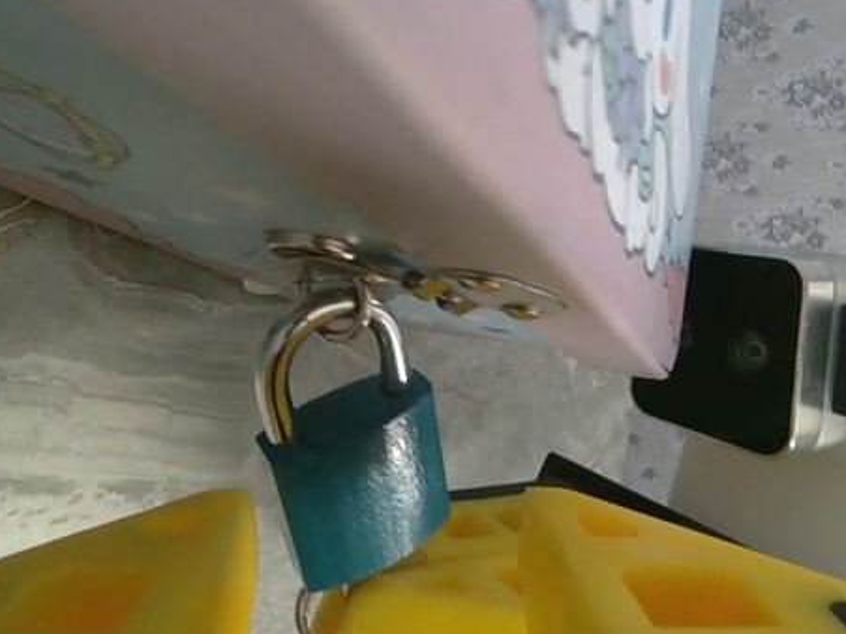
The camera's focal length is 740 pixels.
> I need the distance from the fingertips to the teal padlock at (351, 477). Give it in inches.
0.4
